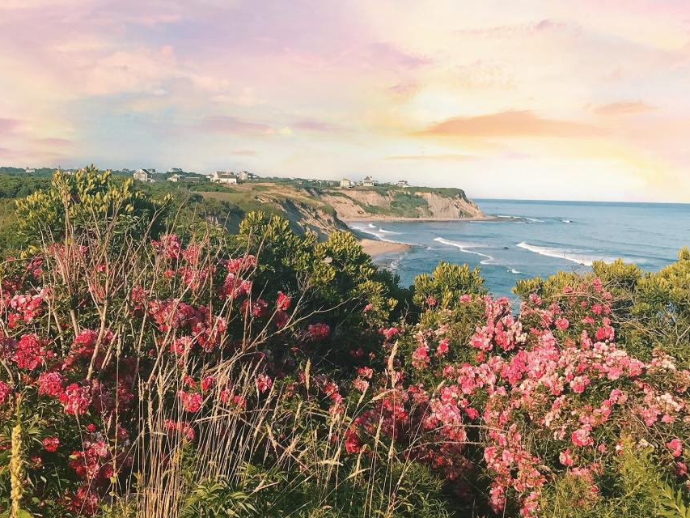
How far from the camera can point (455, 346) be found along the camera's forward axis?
8822 mm

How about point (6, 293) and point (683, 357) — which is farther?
point (683, 357)

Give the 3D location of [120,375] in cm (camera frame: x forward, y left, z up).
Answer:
(465, 224, -116)

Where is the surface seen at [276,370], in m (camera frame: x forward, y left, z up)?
(6.83, 1.01, -1.63)

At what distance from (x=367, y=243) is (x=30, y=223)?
56.3m

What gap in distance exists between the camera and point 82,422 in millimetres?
4030

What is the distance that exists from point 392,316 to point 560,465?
652cm

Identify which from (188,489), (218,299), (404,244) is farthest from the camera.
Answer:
(404,244)

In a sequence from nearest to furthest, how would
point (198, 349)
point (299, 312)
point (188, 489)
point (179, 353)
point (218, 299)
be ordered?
point (188, 489), point (179, 353), point (198, 349), point (218, 299), point (299, 312)

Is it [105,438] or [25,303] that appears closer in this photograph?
[105,438]

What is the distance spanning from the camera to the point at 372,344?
9545 millimetres

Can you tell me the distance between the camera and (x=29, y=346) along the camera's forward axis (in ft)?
14.0

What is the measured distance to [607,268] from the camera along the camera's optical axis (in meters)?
13.0

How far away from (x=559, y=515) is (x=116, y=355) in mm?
4687

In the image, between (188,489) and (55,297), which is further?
(55,297)

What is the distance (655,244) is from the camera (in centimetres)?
7243

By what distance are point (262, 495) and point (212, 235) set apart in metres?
5.62

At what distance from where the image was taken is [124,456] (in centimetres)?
407

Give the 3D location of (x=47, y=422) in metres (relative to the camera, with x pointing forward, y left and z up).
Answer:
(3.79, 2.42, -1.33)

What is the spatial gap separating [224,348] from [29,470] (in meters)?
2.75

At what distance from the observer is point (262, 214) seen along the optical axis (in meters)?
13.6

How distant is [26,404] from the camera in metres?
3.95

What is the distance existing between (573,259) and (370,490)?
5980 centimetres
